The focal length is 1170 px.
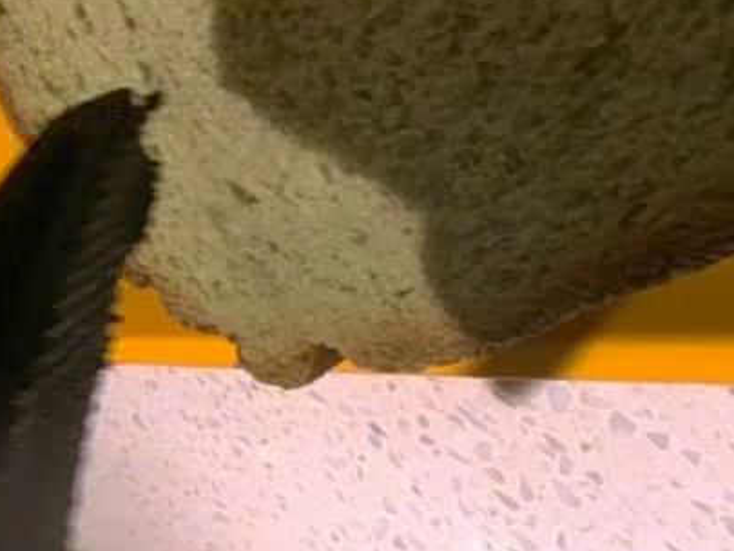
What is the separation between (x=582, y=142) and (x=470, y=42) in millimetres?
14

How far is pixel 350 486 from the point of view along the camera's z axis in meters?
0.23

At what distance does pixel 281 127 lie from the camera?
0.13 m

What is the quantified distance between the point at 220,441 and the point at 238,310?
10.7 centimetres

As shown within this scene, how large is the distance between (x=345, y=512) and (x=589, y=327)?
0.331ft

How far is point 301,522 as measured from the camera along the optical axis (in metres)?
0.25

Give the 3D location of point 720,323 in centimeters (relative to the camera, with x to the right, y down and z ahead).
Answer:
(4.0, 0.5, 13.4)

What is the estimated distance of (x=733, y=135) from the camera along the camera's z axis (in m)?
0.09

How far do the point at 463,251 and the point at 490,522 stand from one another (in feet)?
0.32

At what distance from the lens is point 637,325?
143 millimetres

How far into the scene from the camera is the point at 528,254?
11.4 centimetres

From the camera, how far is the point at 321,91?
0.404 ft

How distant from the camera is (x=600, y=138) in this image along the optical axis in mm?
102

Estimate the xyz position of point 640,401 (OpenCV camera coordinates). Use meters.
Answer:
(0.039, 0.018, 0.167)

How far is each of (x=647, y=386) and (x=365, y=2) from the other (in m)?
0.08

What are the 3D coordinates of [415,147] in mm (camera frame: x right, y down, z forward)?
(5, -13, 117)

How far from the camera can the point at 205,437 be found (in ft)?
0.85
